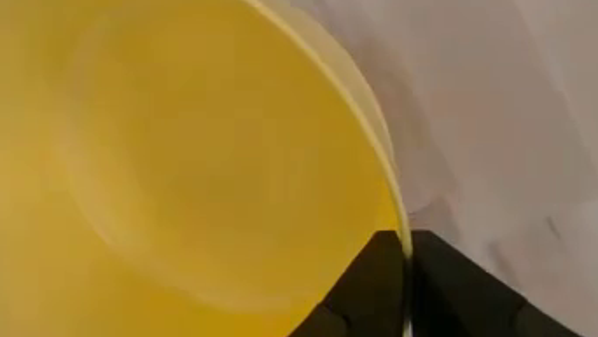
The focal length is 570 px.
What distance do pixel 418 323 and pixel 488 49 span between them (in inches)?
5.47

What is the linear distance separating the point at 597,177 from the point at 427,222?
2.47 inches

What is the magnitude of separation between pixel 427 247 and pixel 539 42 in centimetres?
13.3

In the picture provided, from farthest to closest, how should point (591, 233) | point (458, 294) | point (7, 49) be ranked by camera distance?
1. point (591, 233)
2. point (7, 49)
3. point (458, 294)

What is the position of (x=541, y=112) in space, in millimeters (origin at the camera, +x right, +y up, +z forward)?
(87, 20, 198)

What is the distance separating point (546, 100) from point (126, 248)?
0.147 metres

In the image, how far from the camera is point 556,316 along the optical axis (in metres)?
0.202

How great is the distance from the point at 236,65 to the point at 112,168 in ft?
0.150

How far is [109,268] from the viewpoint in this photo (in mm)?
161

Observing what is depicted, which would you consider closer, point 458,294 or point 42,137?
point 458,294

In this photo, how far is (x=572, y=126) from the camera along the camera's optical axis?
0.195m

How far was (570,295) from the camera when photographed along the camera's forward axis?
200mm

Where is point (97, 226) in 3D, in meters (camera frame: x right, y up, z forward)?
(-0.054, -0.016, 0.160)

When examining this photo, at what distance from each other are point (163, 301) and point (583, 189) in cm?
14.6

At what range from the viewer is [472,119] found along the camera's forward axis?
204 mm

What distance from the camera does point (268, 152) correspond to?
14.3 centimetres

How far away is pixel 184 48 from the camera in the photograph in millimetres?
139

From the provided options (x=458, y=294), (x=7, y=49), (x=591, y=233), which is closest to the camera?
(x=458, y=294)

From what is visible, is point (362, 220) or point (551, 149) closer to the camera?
point (362, 220)

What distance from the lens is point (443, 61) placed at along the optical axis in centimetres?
20.5

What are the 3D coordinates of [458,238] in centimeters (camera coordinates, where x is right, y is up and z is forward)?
(6.0, -2.6, 21.0)

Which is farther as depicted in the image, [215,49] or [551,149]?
[551,149]

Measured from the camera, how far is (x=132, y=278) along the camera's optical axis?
16.1cm
